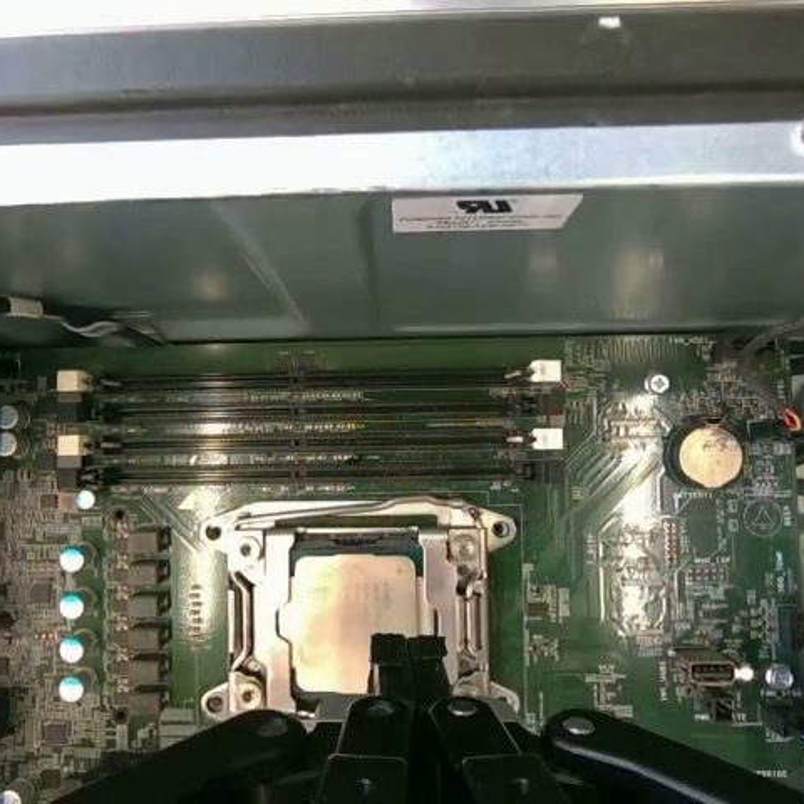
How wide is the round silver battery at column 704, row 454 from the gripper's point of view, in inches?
Approx. 0.9in

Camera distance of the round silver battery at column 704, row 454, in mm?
Approx. 209mm

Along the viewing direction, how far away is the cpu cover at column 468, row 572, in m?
Approx. 0.210m

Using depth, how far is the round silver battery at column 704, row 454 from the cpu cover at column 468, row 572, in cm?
Approx. 8.3cm

